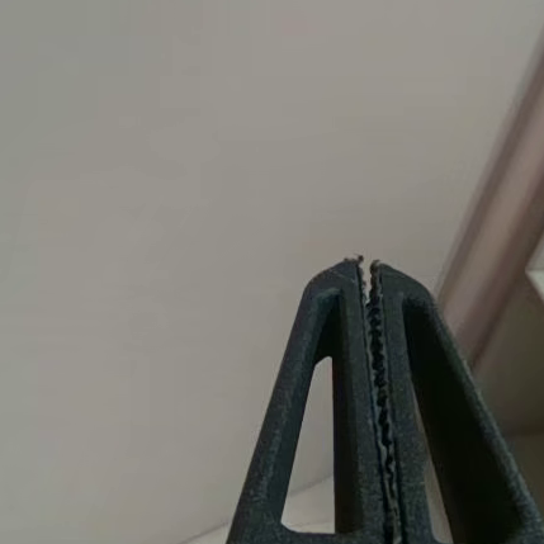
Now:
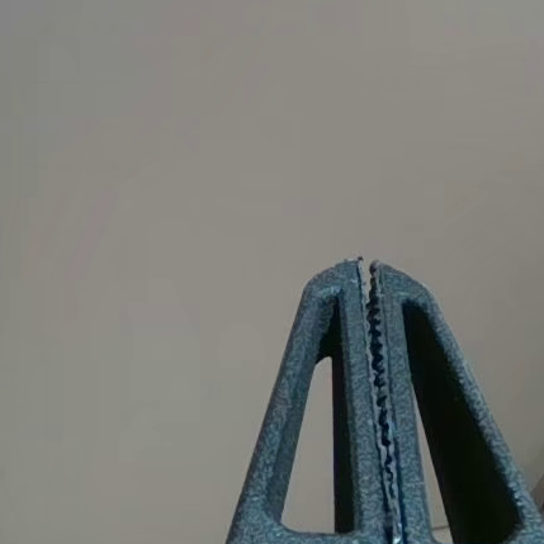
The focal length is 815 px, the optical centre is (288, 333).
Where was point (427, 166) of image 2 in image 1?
[238, 265]
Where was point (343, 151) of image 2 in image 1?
[151, 276]
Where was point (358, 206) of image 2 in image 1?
[171, 312]
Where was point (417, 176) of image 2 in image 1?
[229, 275]
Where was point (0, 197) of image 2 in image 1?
out of view
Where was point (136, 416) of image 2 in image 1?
out of view
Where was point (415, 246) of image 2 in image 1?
[231, 326]
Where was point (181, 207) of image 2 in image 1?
out of view
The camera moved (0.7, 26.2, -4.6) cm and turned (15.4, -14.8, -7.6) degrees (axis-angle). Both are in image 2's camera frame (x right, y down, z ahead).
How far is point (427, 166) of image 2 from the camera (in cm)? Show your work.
Same point in image 1: (238, 265)
Lens distortion: small
Corrected for the turn = (238, 265) rotated by (-15.4, 14.8, 7.6) degrees = (447, 496)
Shift in y = 496 - 166 = 330 px
Pixels from centre = 496 - 333 = 163 px
Depth = (focal length * move down - pixels from centre * move ahead) / shift = (815 * 26.2 - 163 * (-4.6)) / 330 = (21353 - (-749.8)) / 330 = 22102.8 / 330 = 67.0 cm
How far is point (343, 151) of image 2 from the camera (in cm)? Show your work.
Same point in image 1: (151, 276)
Lens distortion: small
Corrected for the turn = (151, 276) rotated by (-15.4, 14.8, 7.6) degrees = (357, 494)
Shift in y = 494 - 151 = 343 px
Pixels from centre = 494 - 333 = 161 px
Depth = (focal length * move down - pixels from centre * move ahead) / shift = (815 * 26.2 - 161 * (-4.6)) / 343 = (21353 - (-740.6)) / 343 = 22093.6 / 343 = 64.4 cm
